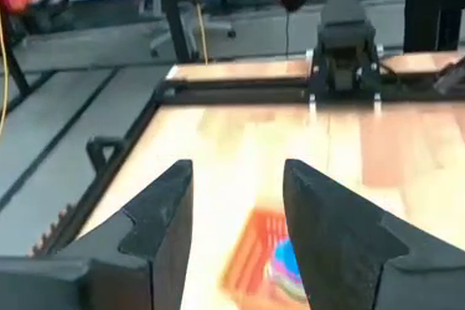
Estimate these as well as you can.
<question>For alignment with the orange basket at (265, 305), how much vertical motion in the tool frame does the gripper need?
1) down by 250 mm
2) up by 250 mm</question>
<answer>1</answer>
<question>Operator question: is the orange basket at (265, 305) to the gripper's left in this view?
1) No
2) Yes</question>
<answer>1</answer>
<question>I need the approach-axis distance from the fingertips to the orange basket at (265, 305).
1) 333 mm
2) 192 mm
3) 111 mm
4) 578 mm</question>
<answer>2</answer>
